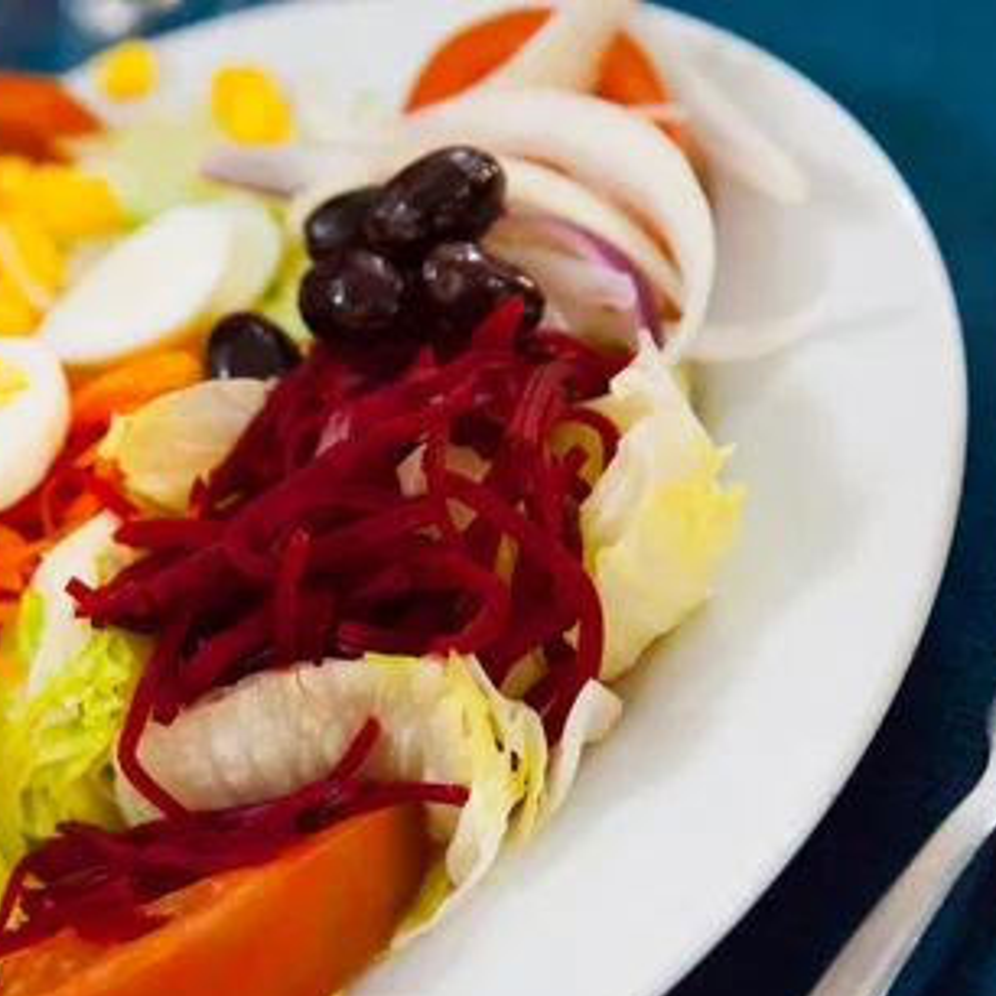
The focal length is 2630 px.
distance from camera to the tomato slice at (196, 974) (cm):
34.0
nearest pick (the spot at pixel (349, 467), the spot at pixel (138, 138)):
spot at pixel (349, 467)
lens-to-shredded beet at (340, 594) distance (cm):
37.8
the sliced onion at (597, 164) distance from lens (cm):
42.3
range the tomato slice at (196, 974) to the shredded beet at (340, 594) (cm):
6.6
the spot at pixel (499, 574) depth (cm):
37.4
